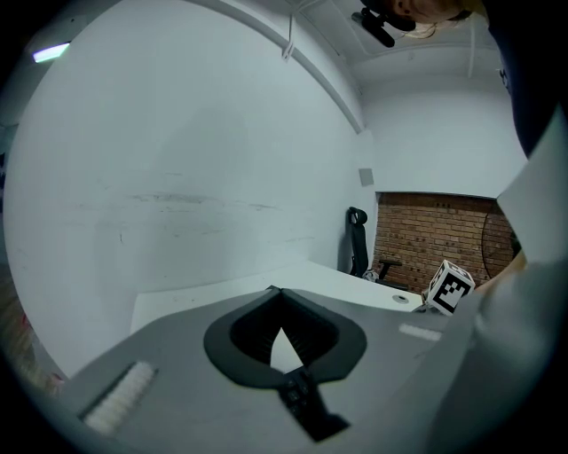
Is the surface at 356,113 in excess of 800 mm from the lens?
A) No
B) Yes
B) Yes
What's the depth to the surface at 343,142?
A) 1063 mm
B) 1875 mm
A) 1063 mm
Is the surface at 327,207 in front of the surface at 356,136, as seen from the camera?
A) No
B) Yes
B) Yes
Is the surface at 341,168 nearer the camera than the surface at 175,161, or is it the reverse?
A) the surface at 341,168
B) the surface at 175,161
B) the surface at 175,161
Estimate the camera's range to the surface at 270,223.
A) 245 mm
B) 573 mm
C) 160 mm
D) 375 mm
B) 573 mm
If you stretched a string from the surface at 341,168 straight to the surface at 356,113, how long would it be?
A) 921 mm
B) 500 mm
A) 921 mm
